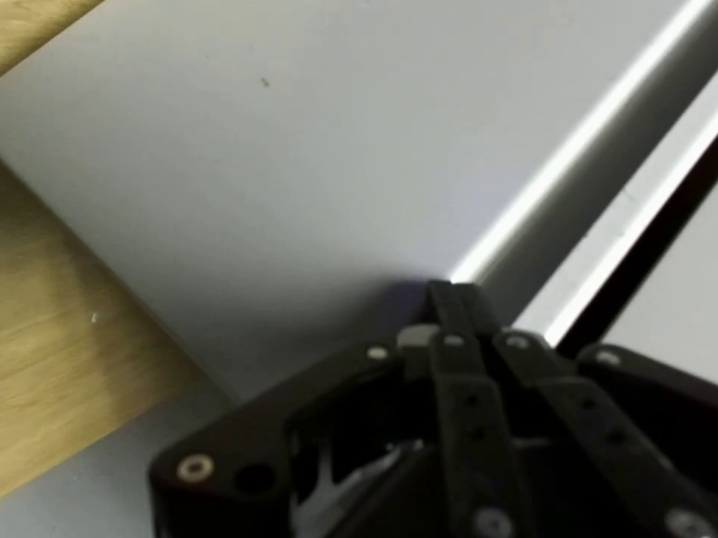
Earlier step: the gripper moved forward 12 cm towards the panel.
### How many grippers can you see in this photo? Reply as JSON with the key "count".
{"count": 1}

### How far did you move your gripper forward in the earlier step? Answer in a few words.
12 cm

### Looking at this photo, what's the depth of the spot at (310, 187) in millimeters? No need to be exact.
191 millimeters

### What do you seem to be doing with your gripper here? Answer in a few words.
Touching a grey panel's edge, perhaps to move it

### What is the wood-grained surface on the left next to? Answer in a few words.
A smooth grey panel

